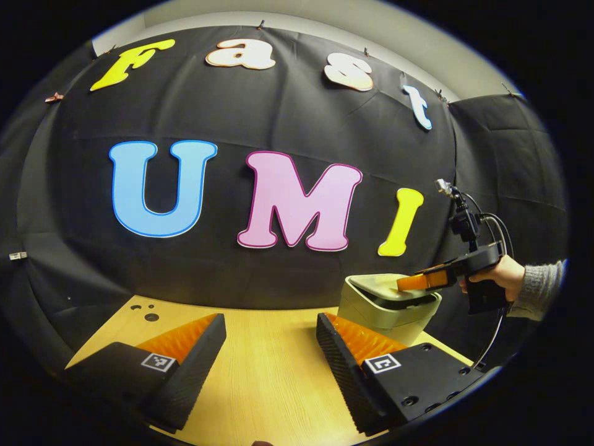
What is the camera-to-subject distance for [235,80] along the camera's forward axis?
0.434 meters

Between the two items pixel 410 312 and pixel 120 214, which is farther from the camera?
pixel 120 214

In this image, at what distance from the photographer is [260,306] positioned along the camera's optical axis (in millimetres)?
652

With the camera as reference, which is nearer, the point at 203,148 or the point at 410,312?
the point at 410,312

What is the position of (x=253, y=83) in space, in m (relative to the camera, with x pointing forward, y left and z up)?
(0.452, 0.111, 0.486)

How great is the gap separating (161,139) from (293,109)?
39.9cm

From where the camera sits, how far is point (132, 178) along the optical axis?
1.342 feet

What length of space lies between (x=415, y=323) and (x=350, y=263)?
1.234ft

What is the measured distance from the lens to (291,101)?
49.9cm

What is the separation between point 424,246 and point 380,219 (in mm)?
367

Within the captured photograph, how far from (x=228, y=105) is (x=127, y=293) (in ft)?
2.728

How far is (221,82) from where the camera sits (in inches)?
16.65

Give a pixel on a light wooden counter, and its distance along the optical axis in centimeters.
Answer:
(270, 365), 40.3 centimeters

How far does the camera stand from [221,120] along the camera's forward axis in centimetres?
45.8

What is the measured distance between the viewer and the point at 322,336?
12.6 cm

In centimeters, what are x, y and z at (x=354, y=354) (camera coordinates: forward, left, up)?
(8.3, -3.5, -8.1)

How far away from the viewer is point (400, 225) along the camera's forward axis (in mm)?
715

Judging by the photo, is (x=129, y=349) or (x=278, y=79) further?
(x=278, y=79)
